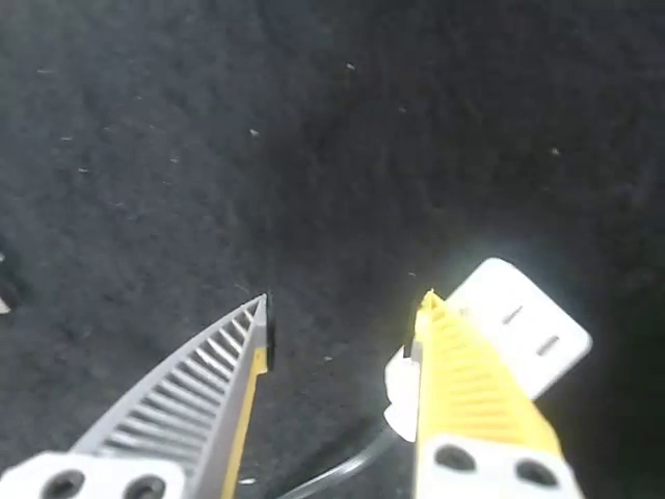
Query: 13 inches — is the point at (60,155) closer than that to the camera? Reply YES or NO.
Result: YES
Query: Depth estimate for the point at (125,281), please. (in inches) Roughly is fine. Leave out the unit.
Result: 6
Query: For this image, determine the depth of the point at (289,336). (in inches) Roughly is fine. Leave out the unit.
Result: 6
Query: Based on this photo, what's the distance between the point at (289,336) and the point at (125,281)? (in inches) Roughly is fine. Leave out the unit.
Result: 2
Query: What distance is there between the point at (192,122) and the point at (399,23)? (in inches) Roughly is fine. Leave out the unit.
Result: 3
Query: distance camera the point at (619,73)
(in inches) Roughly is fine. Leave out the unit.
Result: 5
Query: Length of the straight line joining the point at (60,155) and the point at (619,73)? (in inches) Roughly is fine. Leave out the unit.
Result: 7
